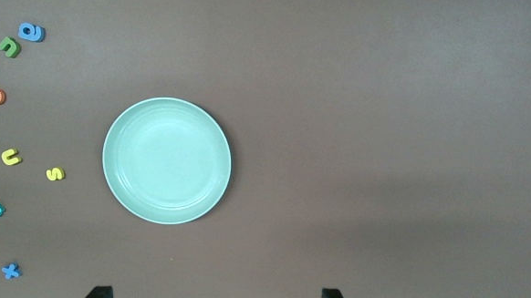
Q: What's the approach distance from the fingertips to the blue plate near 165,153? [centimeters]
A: about 40.8 cm
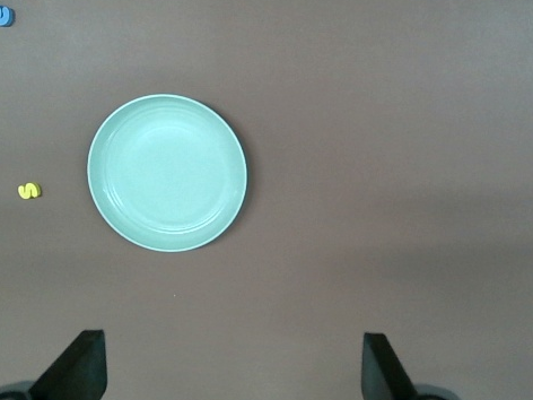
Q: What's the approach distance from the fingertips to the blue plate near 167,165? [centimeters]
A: about 40.7 cm
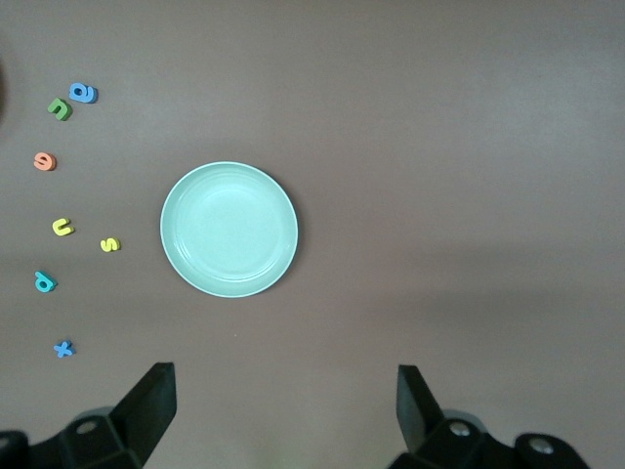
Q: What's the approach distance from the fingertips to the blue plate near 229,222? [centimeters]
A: about 40.7 cm
